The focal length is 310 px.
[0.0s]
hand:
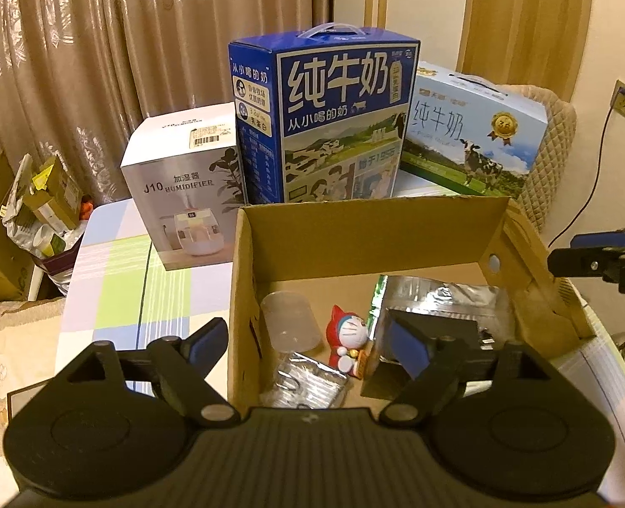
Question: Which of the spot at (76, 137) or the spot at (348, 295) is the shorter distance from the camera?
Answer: spot at (348, 295)

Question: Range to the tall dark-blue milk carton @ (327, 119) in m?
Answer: 0.318

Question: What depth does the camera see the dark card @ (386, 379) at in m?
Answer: 0.237

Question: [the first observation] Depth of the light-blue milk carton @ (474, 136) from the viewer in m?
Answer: 0.458

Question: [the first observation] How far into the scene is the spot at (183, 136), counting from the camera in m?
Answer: 0.307

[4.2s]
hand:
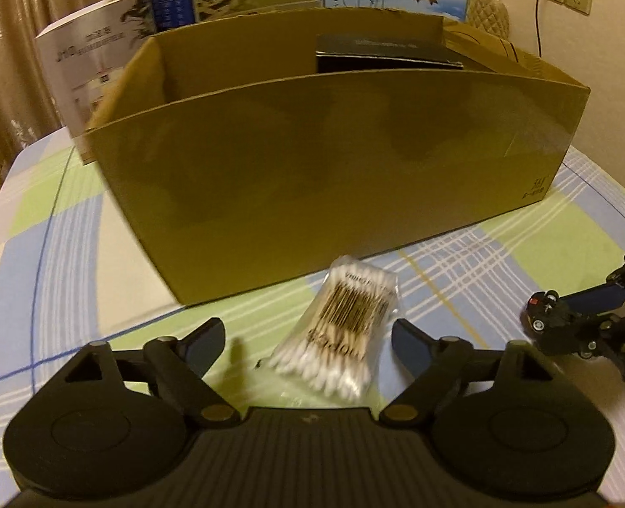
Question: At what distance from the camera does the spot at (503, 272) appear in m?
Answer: 0.200

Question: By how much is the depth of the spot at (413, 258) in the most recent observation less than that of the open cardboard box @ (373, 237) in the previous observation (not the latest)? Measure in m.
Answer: 0.152

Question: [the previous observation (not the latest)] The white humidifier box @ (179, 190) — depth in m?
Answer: 0.325

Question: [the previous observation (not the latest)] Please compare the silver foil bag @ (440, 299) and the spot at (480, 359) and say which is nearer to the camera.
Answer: spot at (480, 359)

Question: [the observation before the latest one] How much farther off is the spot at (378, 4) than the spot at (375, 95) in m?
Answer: 0.328

